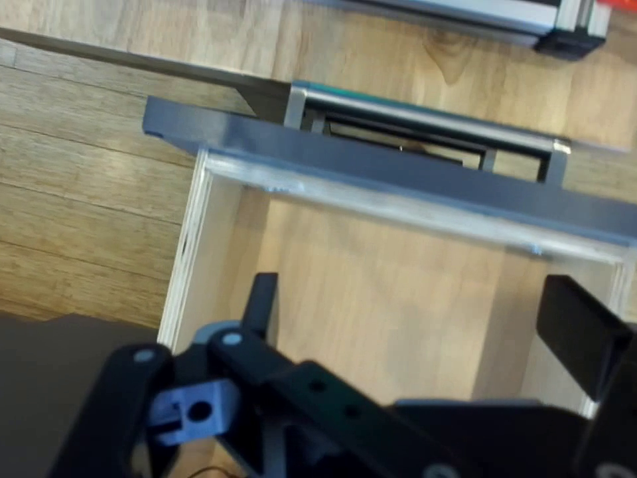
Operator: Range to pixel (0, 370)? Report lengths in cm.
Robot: 73.9 cm
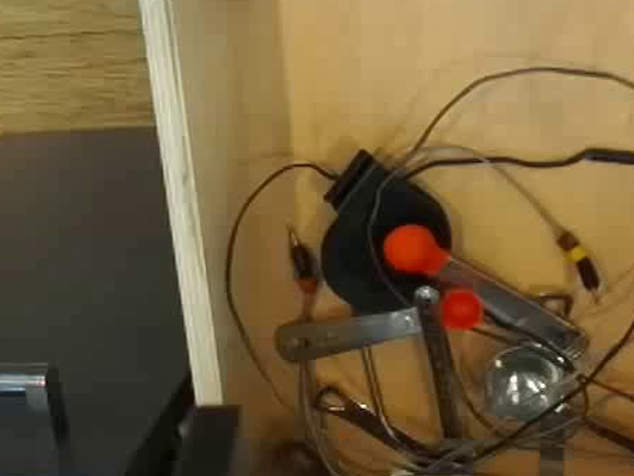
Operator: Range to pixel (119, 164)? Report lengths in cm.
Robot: 110.9 cm
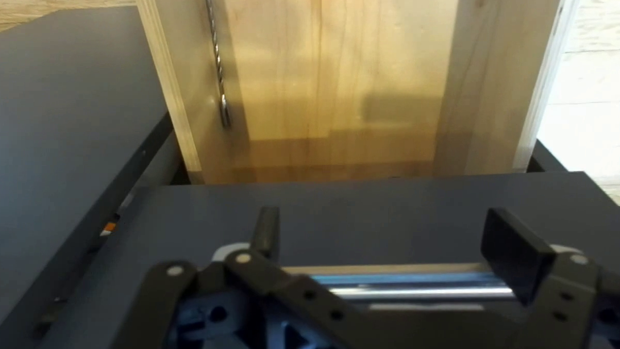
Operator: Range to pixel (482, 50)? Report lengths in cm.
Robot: 32.7 cm
